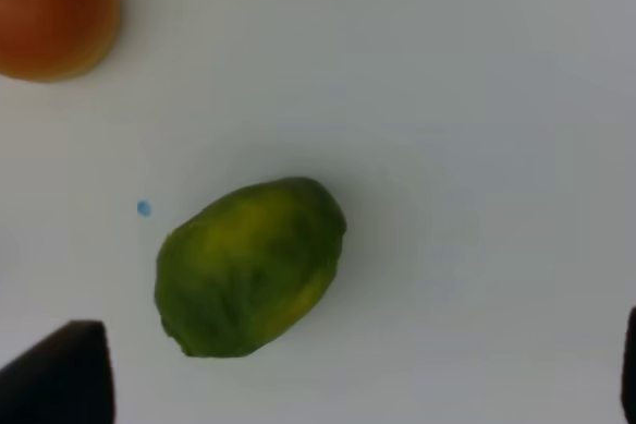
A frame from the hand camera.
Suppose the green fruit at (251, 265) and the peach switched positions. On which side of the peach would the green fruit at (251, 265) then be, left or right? Left
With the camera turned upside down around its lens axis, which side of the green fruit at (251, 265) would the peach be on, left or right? Right
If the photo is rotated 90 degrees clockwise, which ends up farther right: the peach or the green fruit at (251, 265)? The peach
